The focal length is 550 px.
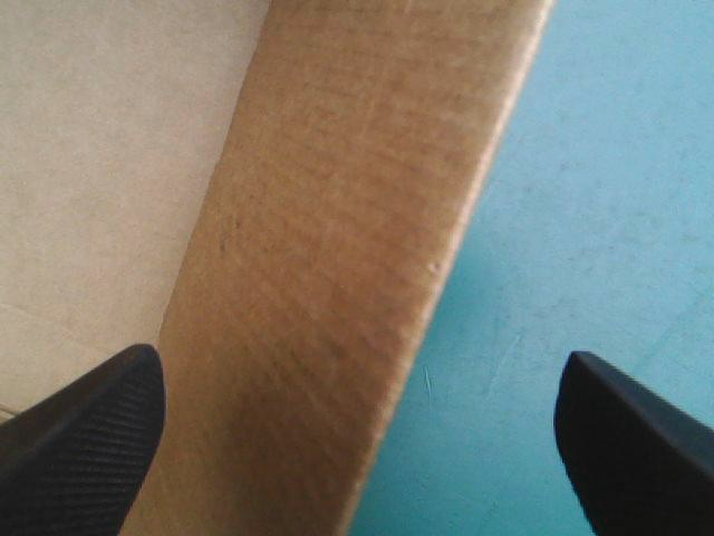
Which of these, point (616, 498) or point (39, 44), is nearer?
point (616, 498)

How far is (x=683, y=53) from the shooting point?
18.9cm

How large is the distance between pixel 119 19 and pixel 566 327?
191 millimetres

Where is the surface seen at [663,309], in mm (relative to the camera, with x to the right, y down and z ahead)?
(109, 24, 197)

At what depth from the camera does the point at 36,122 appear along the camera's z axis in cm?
19.9

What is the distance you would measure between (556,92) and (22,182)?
19.2cm

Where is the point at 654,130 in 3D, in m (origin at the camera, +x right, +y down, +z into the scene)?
(0.103, -0.039, 0.192)

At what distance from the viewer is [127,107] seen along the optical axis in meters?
0.197

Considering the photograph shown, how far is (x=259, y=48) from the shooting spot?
0.187 m

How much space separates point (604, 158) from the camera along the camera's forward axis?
0.633 feet

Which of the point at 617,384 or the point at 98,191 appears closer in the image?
the point at 617,384

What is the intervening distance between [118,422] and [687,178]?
0.191 metres

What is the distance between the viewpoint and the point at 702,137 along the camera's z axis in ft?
0.629

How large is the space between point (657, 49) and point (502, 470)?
6.21 inches

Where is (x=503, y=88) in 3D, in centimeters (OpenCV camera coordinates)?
(2.1, -2.1, 7.7)

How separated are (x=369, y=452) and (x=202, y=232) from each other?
0.405 feet

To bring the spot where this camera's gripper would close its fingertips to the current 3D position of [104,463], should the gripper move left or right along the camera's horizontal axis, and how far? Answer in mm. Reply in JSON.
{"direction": "left", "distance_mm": 45}

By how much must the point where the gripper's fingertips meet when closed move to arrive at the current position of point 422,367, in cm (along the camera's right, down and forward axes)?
(2.3, 1.4, 7.9)

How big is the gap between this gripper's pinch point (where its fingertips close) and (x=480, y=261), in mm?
90

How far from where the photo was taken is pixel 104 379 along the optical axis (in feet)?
0.326

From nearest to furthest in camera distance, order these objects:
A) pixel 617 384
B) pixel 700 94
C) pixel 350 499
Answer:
pixel 350 499 < pixel 617 384 < pixel 700 94

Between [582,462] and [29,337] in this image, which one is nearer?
[582,462]

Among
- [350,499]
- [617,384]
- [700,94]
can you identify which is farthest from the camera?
[700,94]

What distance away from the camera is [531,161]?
19.4cm

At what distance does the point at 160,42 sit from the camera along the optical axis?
0.638 ft

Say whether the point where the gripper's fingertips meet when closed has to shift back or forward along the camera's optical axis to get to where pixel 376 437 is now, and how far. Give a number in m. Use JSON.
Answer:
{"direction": "back", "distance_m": 0.042}

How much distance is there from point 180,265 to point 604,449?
15.0 centimetres
